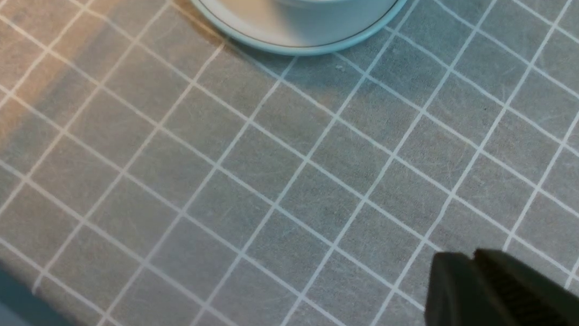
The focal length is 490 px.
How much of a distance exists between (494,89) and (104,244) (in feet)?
0.963

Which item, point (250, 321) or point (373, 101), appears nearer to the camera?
point (250, 321)

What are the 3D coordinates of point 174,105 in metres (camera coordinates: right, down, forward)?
(-0.080, -0.040, 0.339)

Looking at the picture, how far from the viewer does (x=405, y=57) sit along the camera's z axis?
1.174 feet

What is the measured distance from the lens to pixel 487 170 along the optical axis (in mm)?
347

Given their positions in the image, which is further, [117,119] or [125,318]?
[117,119]

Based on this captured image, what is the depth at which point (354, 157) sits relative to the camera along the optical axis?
13.43 inches

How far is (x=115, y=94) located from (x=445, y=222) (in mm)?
244

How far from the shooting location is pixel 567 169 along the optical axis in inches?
13.82

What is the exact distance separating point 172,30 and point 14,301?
426 mm

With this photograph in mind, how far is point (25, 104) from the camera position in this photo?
0.332 m

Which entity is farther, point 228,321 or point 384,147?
point 384,147

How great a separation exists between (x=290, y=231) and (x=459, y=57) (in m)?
0.179

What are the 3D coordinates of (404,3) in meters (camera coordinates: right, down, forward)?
(0.081, -0.113, 0.345)

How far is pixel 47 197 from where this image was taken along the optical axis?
12.63 inches

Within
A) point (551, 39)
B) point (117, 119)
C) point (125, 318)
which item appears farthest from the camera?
point (551, 39)

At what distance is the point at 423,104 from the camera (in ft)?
1.155

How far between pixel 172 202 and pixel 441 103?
202mm

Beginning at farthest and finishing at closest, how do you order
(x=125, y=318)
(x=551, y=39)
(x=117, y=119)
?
(x=551, y=39)
(x=117, y=119)
(x=125, y=318)

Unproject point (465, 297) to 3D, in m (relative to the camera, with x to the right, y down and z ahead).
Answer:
(0.033, 0.025, 0.091)

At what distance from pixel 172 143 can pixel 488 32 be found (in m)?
0.246

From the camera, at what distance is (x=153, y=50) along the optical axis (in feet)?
1.133

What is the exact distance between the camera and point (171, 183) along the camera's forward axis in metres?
0.329
